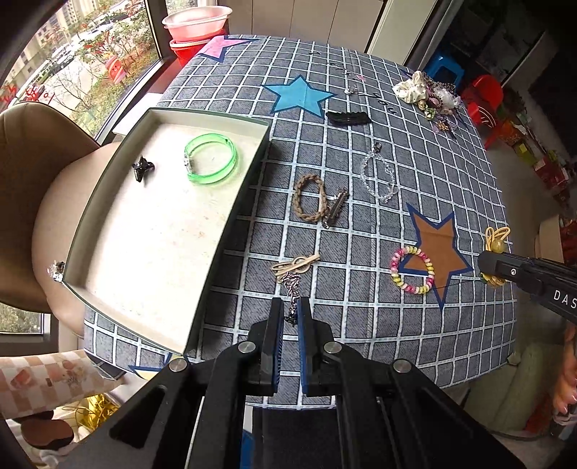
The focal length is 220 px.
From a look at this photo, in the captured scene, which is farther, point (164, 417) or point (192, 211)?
point (192, 211)

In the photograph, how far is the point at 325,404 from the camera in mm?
212

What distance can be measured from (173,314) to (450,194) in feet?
1.496

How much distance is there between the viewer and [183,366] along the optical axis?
0.060 m

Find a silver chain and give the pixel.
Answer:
[291, 289]

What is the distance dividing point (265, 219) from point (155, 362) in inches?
8.64

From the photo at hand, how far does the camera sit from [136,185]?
249mm

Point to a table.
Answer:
(415, 152)

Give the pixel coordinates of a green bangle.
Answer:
(211, 159)

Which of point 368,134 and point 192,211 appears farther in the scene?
point 368,134

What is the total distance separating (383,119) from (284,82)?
198mm

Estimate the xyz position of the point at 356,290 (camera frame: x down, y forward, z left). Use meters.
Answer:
(0.051, 0.251, -0.077)

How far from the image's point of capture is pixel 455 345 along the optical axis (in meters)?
0.247

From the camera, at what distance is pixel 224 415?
0.140 feet

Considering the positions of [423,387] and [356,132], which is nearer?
[423,387]

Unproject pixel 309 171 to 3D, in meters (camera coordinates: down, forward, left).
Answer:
(-0.099, 0.284, -0.025)

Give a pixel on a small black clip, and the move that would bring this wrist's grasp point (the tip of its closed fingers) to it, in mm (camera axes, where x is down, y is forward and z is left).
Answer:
(143, 168), offset (-143, 115, 204)

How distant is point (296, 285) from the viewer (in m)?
0.246

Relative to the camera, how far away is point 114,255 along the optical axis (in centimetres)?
22.4

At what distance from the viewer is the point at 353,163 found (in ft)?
0.977

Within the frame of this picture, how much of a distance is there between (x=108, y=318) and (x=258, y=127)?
11.96 inches
